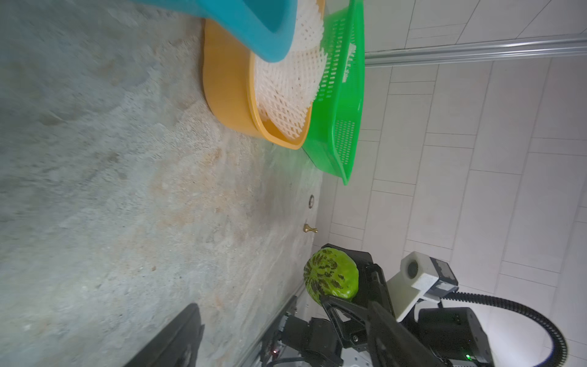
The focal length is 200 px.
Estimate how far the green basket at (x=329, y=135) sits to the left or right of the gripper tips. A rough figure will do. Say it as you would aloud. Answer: sixty-nine millimetres right
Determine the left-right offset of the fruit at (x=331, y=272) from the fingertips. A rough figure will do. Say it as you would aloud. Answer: fifty-eight millimetres right
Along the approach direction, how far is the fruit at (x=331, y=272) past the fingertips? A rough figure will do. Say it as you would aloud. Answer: one hundred twenty-seven millimetres
